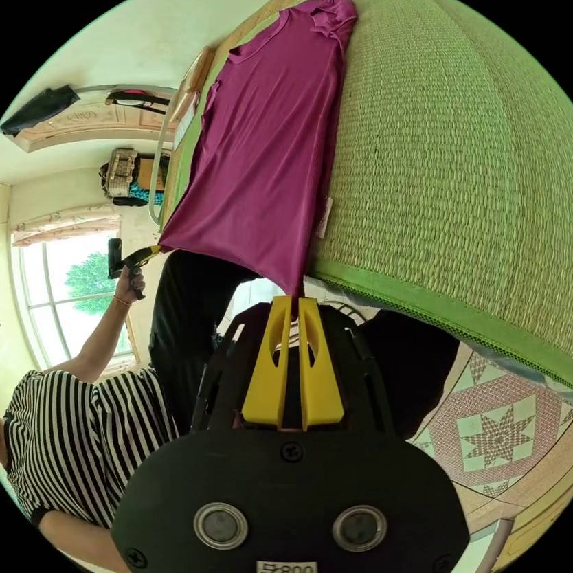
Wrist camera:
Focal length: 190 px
[INFO] depth reading for pixel 223,397: 61 millimetres.
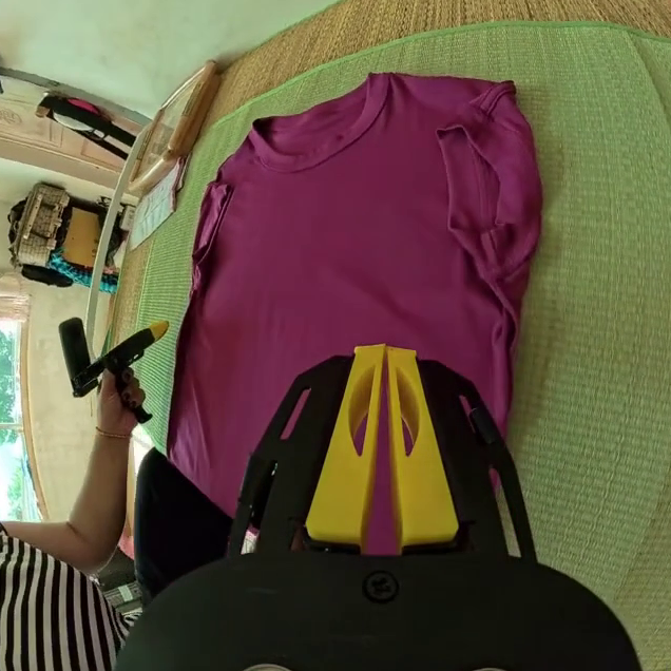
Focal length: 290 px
[INFO] depth reading for pixel 419,534: 54 millimetres.
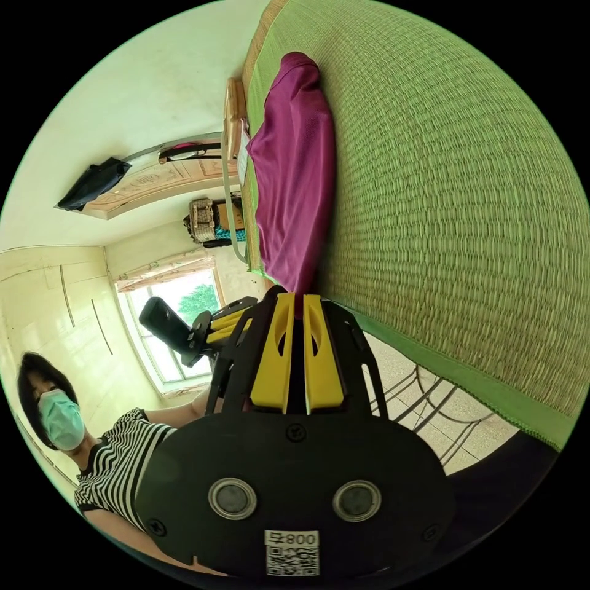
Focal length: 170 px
[INFO] depth reading for pixel 305,143: 165 millimetres.
